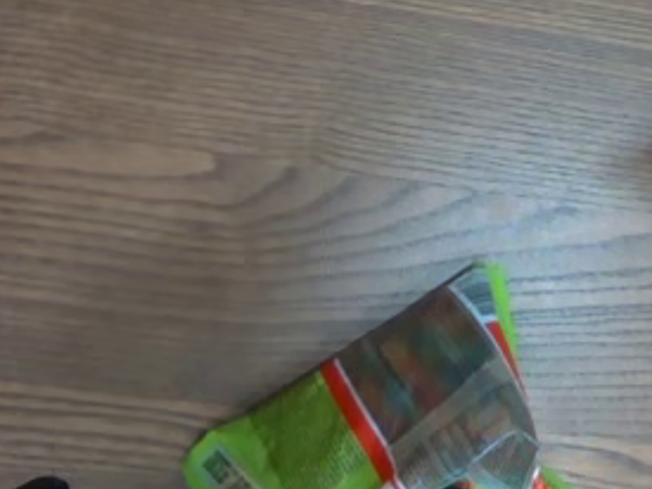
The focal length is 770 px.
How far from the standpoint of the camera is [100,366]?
0.400 metres

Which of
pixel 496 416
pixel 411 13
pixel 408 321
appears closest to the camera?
pixel 496 416

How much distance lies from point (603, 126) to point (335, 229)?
152 millimetres

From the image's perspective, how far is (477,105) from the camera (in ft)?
1.309

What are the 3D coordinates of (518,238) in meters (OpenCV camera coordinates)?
(0.100, -0.003, 0.392)

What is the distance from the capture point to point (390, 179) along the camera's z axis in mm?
399

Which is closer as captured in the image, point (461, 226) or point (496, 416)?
point (496, 416)

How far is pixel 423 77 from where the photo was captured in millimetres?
402

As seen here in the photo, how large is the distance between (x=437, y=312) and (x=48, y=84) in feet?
0.730

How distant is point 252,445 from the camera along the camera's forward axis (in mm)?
375

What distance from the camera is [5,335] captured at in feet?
1.324

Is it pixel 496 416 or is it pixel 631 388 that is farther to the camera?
pixel 631 388

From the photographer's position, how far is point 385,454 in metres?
0.335

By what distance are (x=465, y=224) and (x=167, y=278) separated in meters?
0.151

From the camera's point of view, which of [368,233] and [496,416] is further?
[368,233]

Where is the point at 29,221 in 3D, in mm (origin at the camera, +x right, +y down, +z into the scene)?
(-140, -11, 407)

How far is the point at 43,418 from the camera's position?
40.0cm

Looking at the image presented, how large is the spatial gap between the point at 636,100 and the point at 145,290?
0.272 m

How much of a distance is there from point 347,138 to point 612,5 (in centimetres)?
16.2

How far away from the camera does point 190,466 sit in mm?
383

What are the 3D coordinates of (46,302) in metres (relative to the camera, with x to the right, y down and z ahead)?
(-0.132, 0.028, 0.404)

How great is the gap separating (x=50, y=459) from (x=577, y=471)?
0.259 meters

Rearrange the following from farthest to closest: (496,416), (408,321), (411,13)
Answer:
(411,13), (408,321), (496,416)
